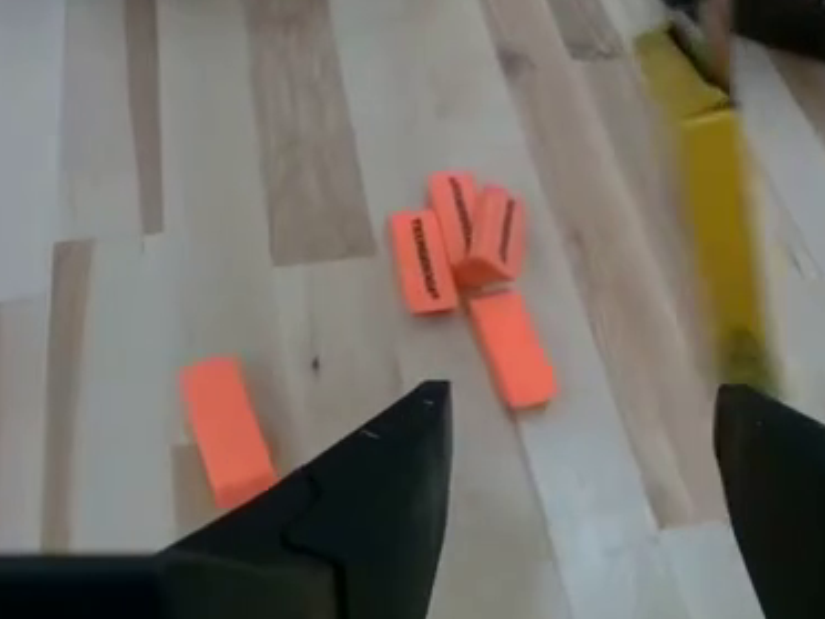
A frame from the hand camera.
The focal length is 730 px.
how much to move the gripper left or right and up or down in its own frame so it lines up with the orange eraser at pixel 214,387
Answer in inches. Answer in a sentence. Shift 5.0 in left and 2.9 in down.
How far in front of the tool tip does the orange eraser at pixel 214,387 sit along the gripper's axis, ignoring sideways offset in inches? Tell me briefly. Around 5.8 in to go.
